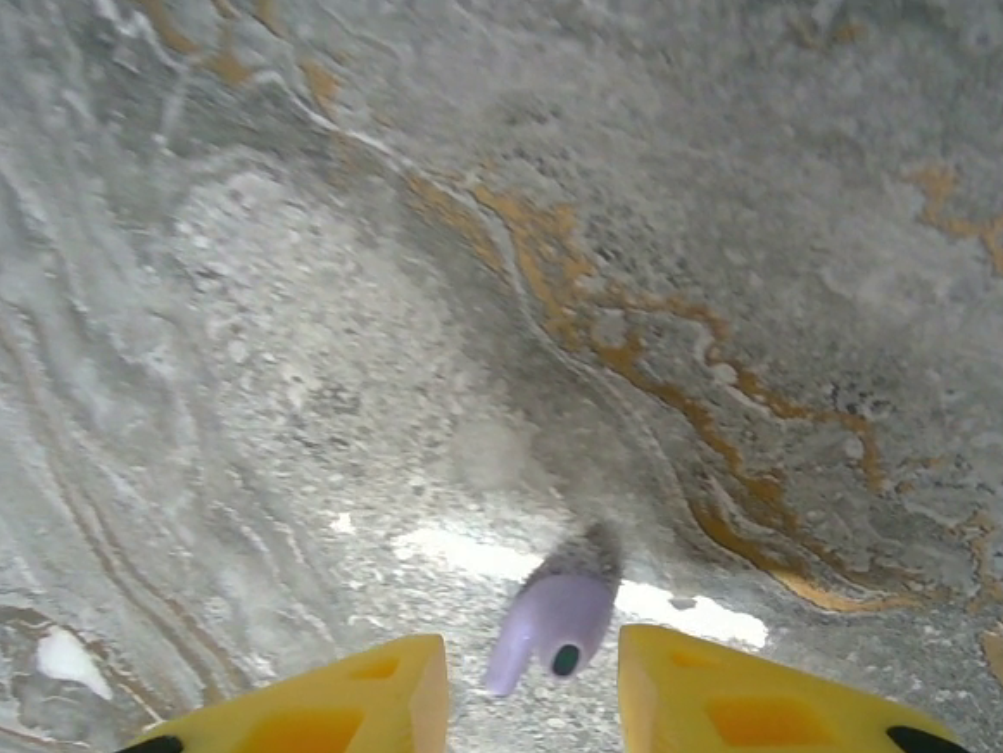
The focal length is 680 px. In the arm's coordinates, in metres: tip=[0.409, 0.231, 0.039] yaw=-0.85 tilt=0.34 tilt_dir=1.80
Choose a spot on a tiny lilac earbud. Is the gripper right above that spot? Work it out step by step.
Tiny lilac earbud: pixel (556, 626)
Spot straight below the gripper: (563, 589)
Offset right in the picture ~ 0.000 m
Offset up in the picture ~ -0.005 m
Picture right, in the arm's axes = (cos(yaw), sin(yaw)) = (cos(-0.85), sin(-0.85)) = (0.660, -0.751)
Picture up, in the arm's axes = (-sin(yaw), cos(yaw)) = (0.751, 0.660)
Move = offset right * picture right + offset up * picture up = 0.000 * (0.660, -0.751) + (-0.005) * (0.751, 0.660) = (-0.004, -0.003) m
Target = tip + move = (0.409, 0.231) + (-0.004, -0.003) = (0.405, 0.228) m
Distance to move = sqrt((-0.004)**2 + (-0.003)**2) = 0.005 m
Lined up (within 0.02 m)? 0.005 < 0.02, so yes
